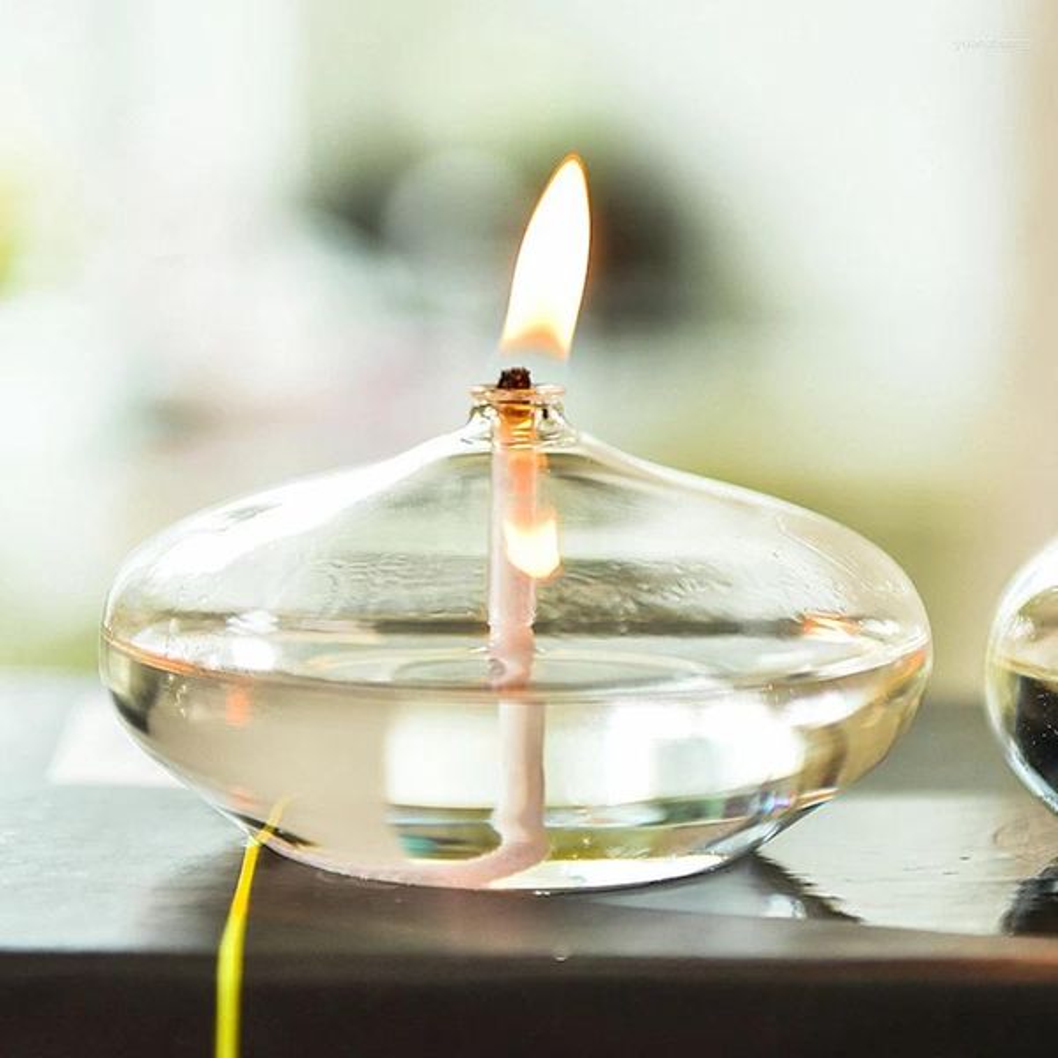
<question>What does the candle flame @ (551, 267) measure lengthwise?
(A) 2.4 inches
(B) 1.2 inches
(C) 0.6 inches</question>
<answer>B</answer>
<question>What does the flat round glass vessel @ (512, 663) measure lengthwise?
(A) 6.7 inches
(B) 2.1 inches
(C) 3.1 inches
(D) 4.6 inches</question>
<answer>D</answer>
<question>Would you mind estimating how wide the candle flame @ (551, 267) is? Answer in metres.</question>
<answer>0.011 metres</answer>
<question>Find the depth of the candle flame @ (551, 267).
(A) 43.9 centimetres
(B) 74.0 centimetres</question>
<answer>A</answer>
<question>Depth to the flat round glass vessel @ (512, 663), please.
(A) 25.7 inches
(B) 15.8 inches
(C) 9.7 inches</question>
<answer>B</answer>
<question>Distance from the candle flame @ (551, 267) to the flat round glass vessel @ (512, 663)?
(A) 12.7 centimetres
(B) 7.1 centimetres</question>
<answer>B</answer>
